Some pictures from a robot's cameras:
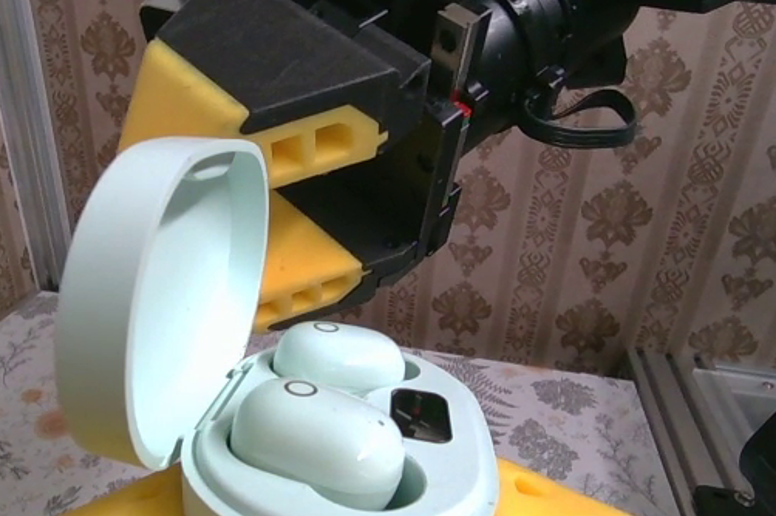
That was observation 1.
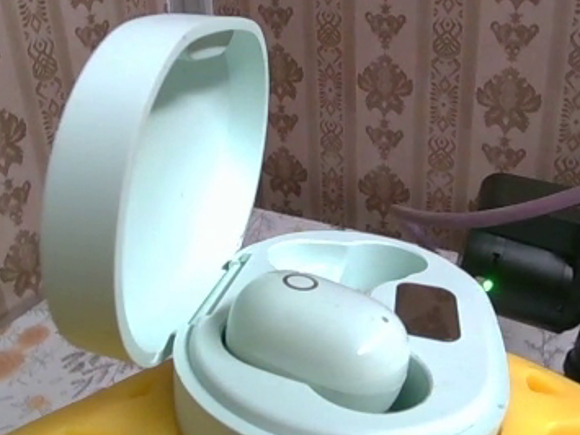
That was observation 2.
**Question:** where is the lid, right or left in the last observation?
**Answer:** left

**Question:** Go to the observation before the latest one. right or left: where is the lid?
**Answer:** left

